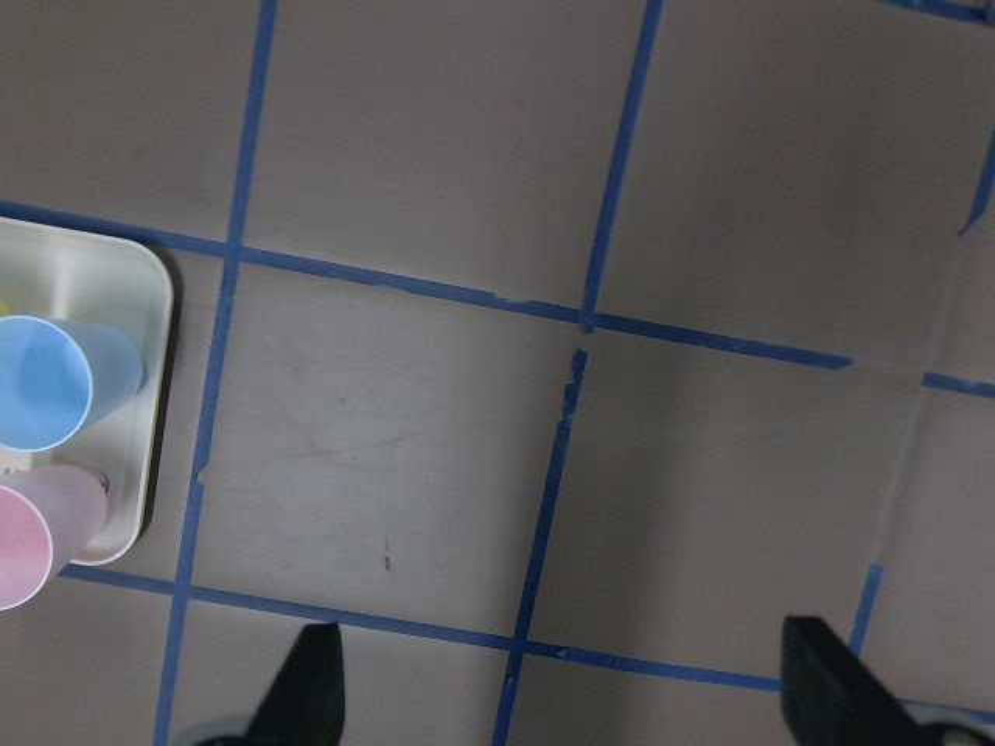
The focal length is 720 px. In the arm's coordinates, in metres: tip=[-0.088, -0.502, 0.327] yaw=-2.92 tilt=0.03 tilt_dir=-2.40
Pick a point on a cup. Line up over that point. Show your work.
Cup: pixel (67, 372)
Spot straight below the gripper: (511, 411)
Error right in the image ≈ -0.292 m
Error up in the image ≈ 0.034 m
Image right, in the arm's axes = (cos(yaw), sin(yaw)) = (cos(-2.92), sin(-2.92)) = (-0.976, -0.220)
Image up, in the arm's axes = (-sin(yaw), cos(yaw)) = (0.220, -0.976)
Move = error right × image right + error up × image up = -0.292 × (-0.976, -0.220) + 0.034 × (0.220, -0.976) = (0.292, 0.031) m
Goal = tip + move = (-0.088, -0.502) + (0.292, 0.031) = (0.204, -0.471) m
Length of the move = √(0.292² + 0.031²) = 0.294 m
Lined up before the move (within 0.02 m)? 0.294 ≥ 0.02, so no
